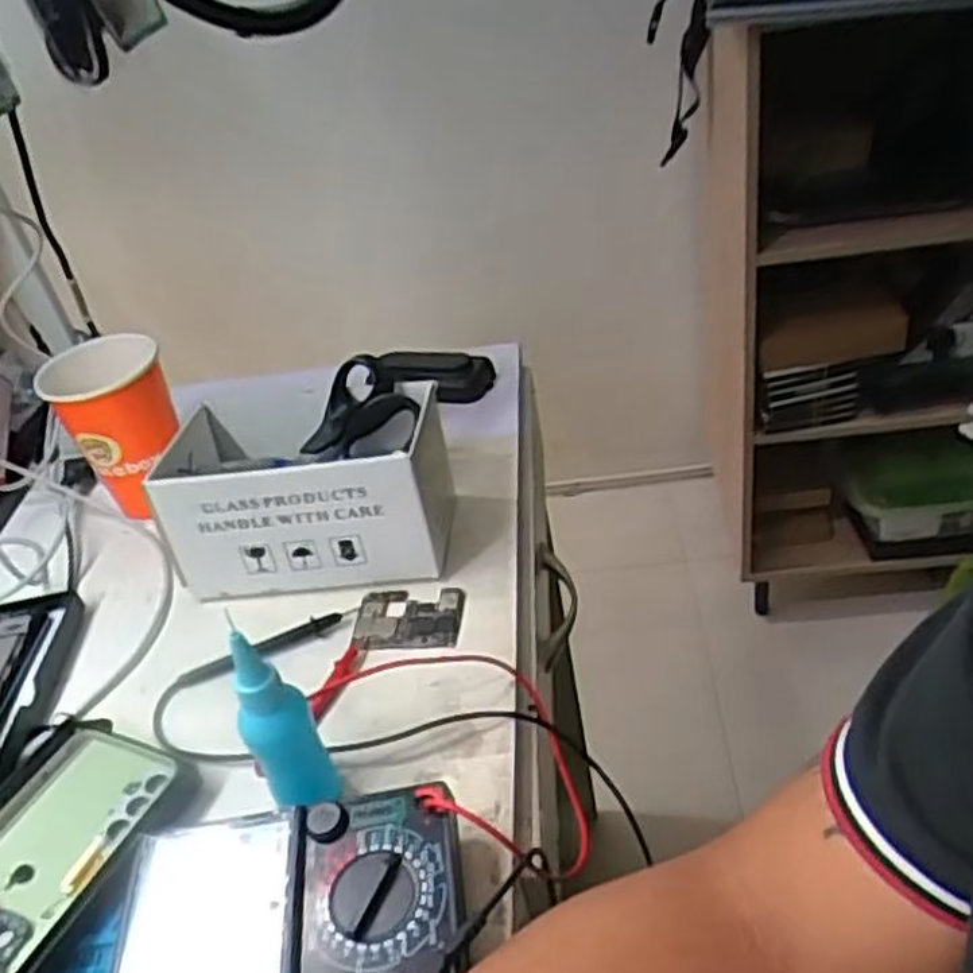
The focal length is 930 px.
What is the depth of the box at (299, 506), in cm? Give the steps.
Edges: (145, 487), (454, 487)
Actual span ≈ 21.2 cm
Apparent span = 454 − 145 = 309 px
Distance = focal length × actual span ÷ apparent span = 930 × 21.2 ÷ 309 = 63.8 cm
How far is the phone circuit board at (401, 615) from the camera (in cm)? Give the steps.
Edges: (354, 621), (462, 617)
Actual span ≈ 6.8 cm
Apparent span = √((462 − 354)² + (621 − 617)²) = 108 px
Distance = focal length × actual span ÷ apparent span = 930 × 6.8 ÷ 108 = 58.6 cm
